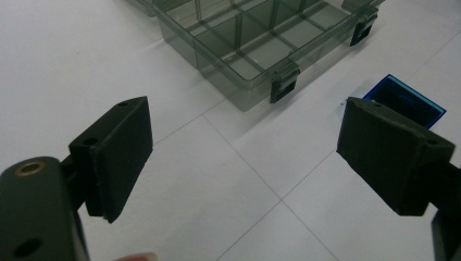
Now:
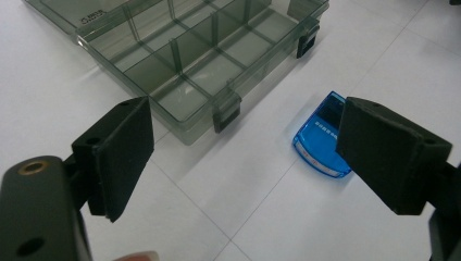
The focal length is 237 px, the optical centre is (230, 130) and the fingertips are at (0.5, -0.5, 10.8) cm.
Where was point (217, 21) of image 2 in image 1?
[278, 4]
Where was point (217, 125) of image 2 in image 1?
[274, 95]
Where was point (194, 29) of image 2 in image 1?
[251, 13]
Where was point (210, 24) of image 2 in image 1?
[271, 6]
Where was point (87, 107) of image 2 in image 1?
[152, 71]
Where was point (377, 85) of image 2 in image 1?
[434, 77]
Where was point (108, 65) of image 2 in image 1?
[180, 32]
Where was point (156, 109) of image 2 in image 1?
[224, 71]
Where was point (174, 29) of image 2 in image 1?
[232, 13]
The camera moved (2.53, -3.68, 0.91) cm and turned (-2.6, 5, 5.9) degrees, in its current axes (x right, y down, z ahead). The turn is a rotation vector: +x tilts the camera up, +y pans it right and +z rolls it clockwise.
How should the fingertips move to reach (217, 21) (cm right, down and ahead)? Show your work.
Match in image 1: (278, 4)
Lens distortion: small
With the camera's turn undone = (278, 4) rotated by (2.6, -5, -5.9) degrees = (244, -12)
Disparity in y = -12 - 21 = -33 px
Pixels from centre = -12 - 130 = -142 px
Depth = (focal length * move down - pixels from centre * move ahead) / disparity = (237 * (-3.68) - (-142) * 0.91) / (-33) = (-872.16 - (-129.22)) / (-33) = -742.94 / (-33) = 22.5 cm
Right of the camera ~ -1.2 cm
Down from the camera ~ -10.5 cm
From the fingertips = (right, down, depth) - fingertips = (-1.2, -10.5, 22.5) - (0.5, -0.5, 10.8) = (-1.7, -10.0, 11.7) cm
Would the fingertips close on that exact spot? no
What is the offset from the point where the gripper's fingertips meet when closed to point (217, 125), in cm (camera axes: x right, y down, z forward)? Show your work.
Match in image 1: (274, 95)
Lens distortion: small
With the camera's turn undone = (274, 95) rotated by (2.6, -5, -5.9) degrees = (249, 81)
Disparity in y = 81 - 125 = -44 px
Pixels from centre = 81 - 130 = -49 px
Depth = (focal length * move down - pixels from centre * move ahead) / disparity = (237 * (-3.68) - (-49) * 0.91) / (-44) = (-872.16 - (-44.59)) / (-44) = -827.57 / (-44) = 18.8 cm
Right of the camera = (x - centre x) * depth / focal length = (217 - 230) * 18.8 / 237 = -1.0 cm
Down from the camera = (y - centre y) * depth / focal length = (125 - 130) * 18.8 / 237 = -0.4 cm
From the fingertips = (right, down, depth) - fingertips = (-1.0, -0.4, 18.8) - (0.5, -0.5, 10.8) = (-1.5, 0.1, 8.0) cm
Would the fingertips close on that exact spot? no
